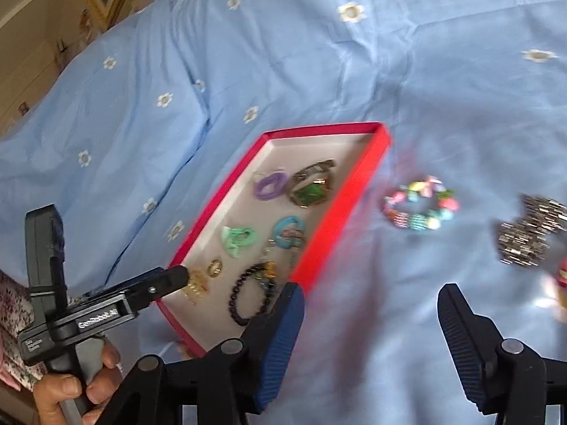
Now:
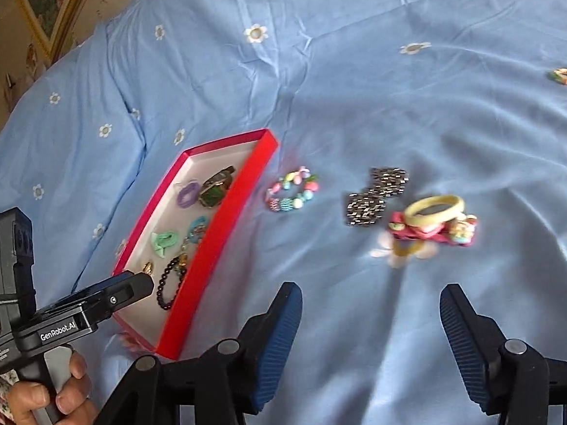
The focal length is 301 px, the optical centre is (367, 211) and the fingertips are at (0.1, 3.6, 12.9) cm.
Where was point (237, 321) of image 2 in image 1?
[360, 369]
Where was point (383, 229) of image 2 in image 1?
[546, 273]
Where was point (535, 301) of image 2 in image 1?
out of view
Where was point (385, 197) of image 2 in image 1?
[544, 234]
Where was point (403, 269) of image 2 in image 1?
out of view
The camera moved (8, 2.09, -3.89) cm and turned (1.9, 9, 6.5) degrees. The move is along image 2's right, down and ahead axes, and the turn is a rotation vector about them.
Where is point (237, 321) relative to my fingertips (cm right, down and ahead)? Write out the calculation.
Same point in image 1: (360, 369)
Lens distortion: too large to triangulate
Depth ≈ 20.1 cm
Right of the camera ≈ -9.9 cm
Down from the camera ≈ 8.4 cm
From the fingertips = (right, down, depth) - fingertips = (-9.9, 8.4, 20.1) - (0.1, 3.6, 12.9) = (-10.0, 4.8, 7.2) cm
Between the fingers? no
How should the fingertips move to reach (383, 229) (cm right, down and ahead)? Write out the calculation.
Same point in image 1: (546, 273)
Lens distortion: too large to triangulate
Depth ≈ 21.7 cm
Right of the camera = (x - centre x) × depth / focal length = (383 - 367) × 21.7 / 301 = 1.2 cm
Down from the camera = (y - centre y) × depth / focal length = (229 - 211) × 21.7 / 301 = 1.3 cm
From the fingertips = (right, down, depth) - fingertips = (1.2, 1.3, 21.7) - (0.1, 3.6, 12.9) = (1.1, -2.3, 8.8) cm
Between the fingers? no
